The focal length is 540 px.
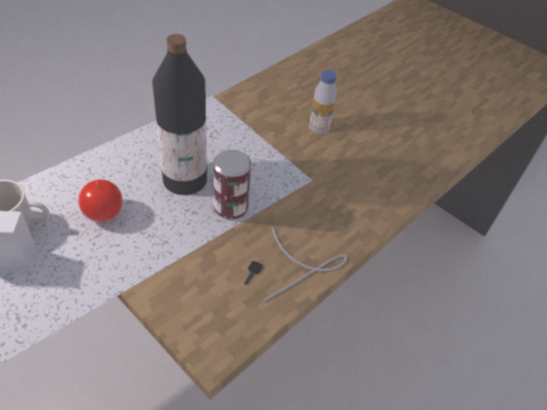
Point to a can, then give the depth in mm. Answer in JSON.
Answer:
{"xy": [232, 184], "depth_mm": 923}

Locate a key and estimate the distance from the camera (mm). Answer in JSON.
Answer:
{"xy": [253, 270], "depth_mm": 926}

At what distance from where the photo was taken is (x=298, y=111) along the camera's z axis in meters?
1.226

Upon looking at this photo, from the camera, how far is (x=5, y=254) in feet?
2.822

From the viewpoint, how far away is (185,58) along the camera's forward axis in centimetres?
84.3

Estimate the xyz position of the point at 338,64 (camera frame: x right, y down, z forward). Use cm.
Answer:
(16.3, -35.2, 136.2)

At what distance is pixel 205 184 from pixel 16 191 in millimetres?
344

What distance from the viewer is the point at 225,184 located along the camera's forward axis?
92.6cm

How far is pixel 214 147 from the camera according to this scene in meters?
1.126

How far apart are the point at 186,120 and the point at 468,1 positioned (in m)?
1.027

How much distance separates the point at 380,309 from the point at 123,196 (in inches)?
38.44

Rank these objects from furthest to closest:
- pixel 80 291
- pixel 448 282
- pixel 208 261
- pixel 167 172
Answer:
pixel 448 282, pixel 167 172, pixel 208 261, pixel 80 291

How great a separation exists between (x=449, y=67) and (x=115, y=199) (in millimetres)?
912

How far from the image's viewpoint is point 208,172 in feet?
3.528

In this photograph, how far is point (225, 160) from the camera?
92.9 centimetres

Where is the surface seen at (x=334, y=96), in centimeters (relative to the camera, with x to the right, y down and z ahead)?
(12.5, -22.2, 111.6)

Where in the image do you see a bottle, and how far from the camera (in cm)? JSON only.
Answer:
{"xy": [323, 102], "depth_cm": 111.9}

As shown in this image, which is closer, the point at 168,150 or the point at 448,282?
the point at 168,150

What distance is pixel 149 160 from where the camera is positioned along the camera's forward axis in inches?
42.76

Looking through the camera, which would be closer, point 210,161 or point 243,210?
point 243,210
